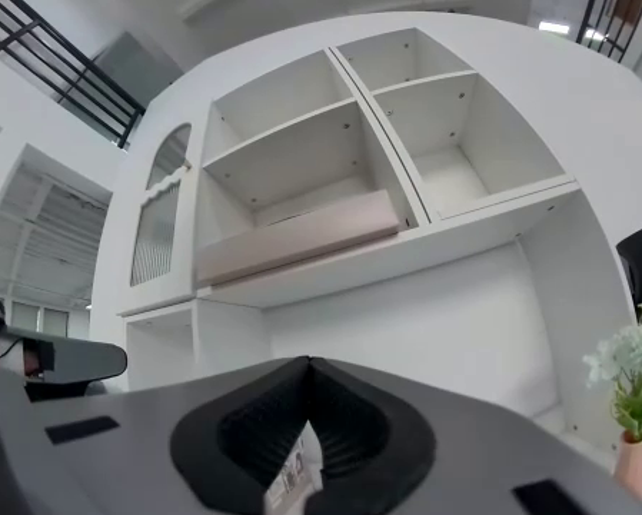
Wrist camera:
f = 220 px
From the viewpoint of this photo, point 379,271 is 16.6 in away.
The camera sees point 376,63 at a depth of 21.6 in.
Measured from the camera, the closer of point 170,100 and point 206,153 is point 206,153.
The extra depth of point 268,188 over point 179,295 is 9.6 in.
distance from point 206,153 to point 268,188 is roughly 7.8 in
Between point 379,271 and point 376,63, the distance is 26.4 in.
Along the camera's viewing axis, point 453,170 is 21.2 in out.
